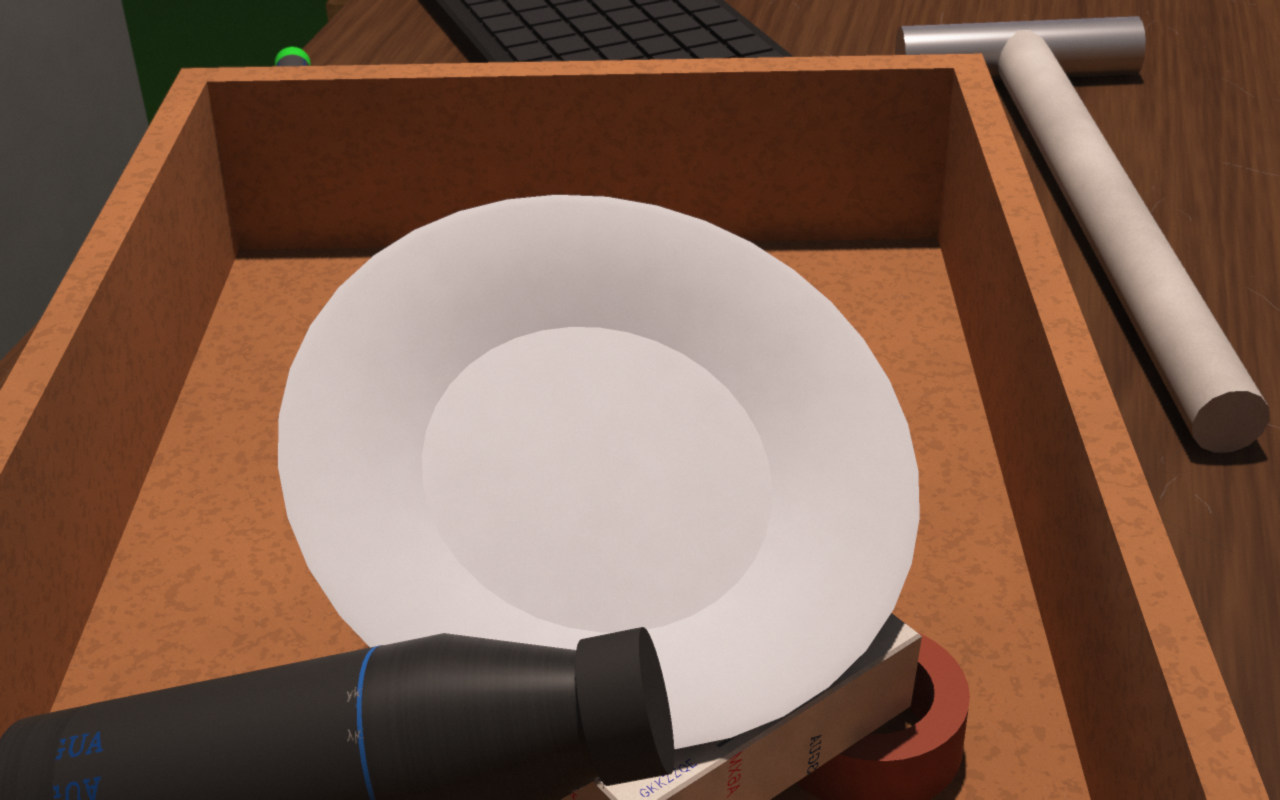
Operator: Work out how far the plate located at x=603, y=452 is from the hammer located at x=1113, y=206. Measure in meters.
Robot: 0.287 m
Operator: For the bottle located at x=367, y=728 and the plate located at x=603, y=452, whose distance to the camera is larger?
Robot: the plate
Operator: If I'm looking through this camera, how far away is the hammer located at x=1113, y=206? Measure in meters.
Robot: 0.619 m
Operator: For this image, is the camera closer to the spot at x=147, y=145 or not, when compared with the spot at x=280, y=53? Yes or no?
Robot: yes
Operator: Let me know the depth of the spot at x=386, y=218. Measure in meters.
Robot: 0.643 m
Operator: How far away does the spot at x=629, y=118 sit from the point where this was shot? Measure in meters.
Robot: 0.617 m
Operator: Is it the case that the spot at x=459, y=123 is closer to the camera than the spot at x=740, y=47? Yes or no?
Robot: yes
